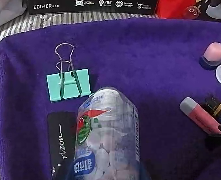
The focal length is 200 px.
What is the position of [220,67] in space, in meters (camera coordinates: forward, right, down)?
(0.236, 0.145, -0.033)

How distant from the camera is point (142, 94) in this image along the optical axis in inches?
8.39

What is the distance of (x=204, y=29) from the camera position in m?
0.276

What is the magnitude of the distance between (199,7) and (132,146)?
29.6 centimetres

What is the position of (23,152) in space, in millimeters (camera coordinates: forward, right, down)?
(143, -70, 49)

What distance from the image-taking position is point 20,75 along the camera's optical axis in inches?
7.48

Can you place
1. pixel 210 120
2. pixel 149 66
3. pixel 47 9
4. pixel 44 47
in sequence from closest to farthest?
pixel 210 120 → pixel 44 47 → pixel 149 66 → pixel 47 9

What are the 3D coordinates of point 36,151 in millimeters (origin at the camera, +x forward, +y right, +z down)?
(156, -63, 52)

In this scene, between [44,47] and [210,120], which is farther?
[44,47]

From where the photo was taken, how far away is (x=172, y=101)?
21.3cm

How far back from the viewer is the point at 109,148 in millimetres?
98

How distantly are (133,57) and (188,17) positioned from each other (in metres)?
0.154

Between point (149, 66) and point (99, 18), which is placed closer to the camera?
point (149, 66)

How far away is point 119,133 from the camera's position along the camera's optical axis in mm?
104

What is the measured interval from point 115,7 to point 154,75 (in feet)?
0.485

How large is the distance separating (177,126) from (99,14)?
215 millimetres

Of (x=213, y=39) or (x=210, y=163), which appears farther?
(x=213, y=39)

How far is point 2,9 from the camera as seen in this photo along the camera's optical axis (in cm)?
24.5

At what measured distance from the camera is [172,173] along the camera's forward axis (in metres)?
0.163

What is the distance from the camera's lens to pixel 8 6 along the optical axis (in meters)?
0.252

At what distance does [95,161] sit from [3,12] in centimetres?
26.3

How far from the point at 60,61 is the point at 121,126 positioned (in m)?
0.143

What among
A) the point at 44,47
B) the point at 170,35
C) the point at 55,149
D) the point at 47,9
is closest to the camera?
the point at 55,149
